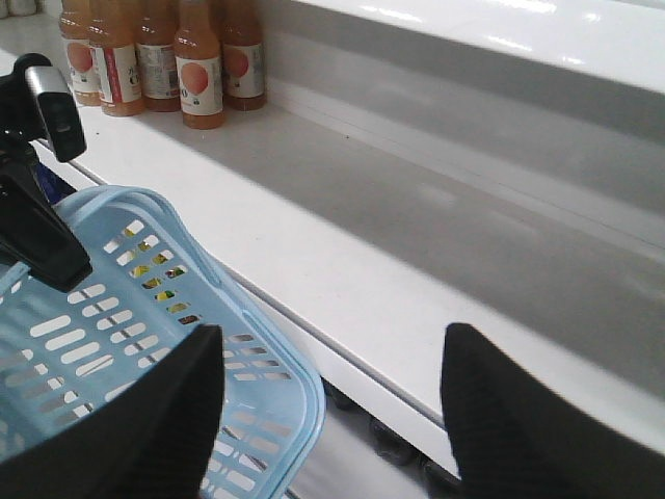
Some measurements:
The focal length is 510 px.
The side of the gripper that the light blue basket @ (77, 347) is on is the left.
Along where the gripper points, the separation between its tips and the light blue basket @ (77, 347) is 0.250 m.
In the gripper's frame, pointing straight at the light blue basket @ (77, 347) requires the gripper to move down.
